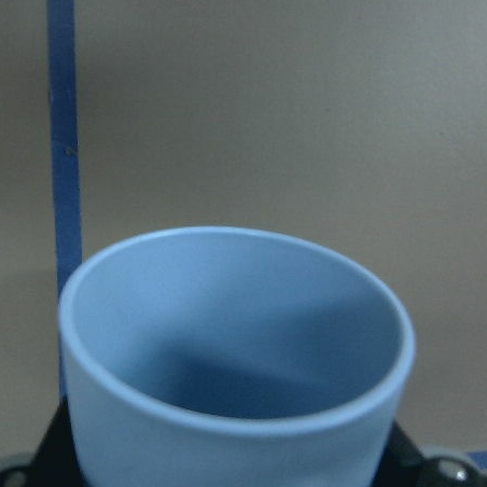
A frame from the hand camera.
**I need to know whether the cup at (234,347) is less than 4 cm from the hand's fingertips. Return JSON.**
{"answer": true}

